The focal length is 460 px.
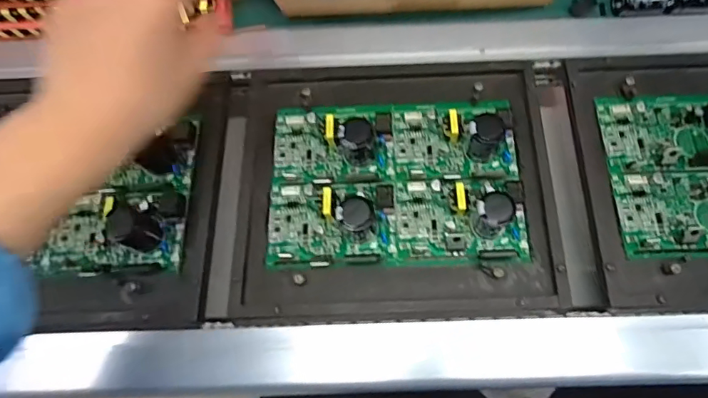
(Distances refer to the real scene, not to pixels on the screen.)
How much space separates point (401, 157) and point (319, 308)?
0.487ft

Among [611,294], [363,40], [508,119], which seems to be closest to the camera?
[611,294]

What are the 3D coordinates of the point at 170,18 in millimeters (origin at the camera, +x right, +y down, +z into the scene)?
(-103, -102, 267)

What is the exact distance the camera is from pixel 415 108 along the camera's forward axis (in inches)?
17.02

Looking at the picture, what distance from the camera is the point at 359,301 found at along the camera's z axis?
1.244 feet

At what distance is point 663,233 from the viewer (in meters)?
0.370

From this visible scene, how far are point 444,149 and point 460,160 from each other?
0.058 feet

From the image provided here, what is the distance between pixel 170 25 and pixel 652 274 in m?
0.390

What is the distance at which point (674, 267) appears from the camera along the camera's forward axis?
1.138 feet

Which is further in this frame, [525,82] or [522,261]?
[525,82]

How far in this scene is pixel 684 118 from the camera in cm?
38.9

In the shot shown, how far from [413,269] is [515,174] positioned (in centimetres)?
12.6

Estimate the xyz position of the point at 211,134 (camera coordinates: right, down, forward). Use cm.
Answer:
(-13.0, -6.0, 43.8)

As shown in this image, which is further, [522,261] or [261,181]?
[261,181]

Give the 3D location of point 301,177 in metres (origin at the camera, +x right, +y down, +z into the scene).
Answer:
(-0.046, -0.020, 0.421)

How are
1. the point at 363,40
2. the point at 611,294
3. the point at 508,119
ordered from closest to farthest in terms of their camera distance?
the point at 611,294, the point at 508,119, the point at 363,40

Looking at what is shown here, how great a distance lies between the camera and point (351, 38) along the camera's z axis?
478mm

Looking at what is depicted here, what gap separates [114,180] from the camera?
436mm

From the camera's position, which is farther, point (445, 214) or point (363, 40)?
point (363, 40)

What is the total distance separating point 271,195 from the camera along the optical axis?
417 millimetres

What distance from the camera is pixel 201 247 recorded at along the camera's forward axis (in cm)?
40.7

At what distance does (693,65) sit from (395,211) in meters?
0.309

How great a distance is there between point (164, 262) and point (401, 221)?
202 mm
